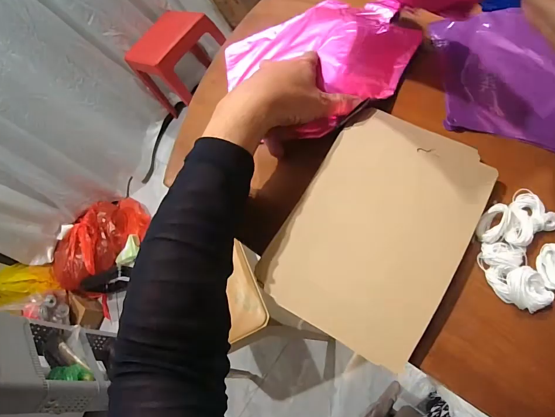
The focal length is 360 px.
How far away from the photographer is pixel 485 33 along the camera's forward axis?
0.329 meters

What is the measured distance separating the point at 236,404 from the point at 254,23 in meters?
1.113

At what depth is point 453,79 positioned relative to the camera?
321 mm

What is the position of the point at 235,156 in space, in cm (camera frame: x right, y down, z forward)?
(-3.2, -3.9, 26.5)

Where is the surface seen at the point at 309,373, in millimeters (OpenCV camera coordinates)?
(93, 514, 1037)

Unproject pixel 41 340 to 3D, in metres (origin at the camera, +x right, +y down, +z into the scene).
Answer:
(-0.829, 0.408, 0.975)

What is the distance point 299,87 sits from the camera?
292mm

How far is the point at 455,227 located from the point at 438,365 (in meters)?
0.107

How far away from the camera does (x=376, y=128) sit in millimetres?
310

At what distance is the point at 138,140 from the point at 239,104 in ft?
4.828

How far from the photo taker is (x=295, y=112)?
0.969 ft

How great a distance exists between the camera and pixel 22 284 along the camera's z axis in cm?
122.6

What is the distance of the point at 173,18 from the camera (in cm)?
129.7

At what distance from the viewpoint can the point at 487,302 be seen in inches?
9.36

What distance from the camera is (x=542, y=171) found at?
25.9cm

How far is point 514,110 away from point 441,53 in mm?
103

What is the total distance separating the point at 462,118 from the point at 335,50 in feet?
0.570
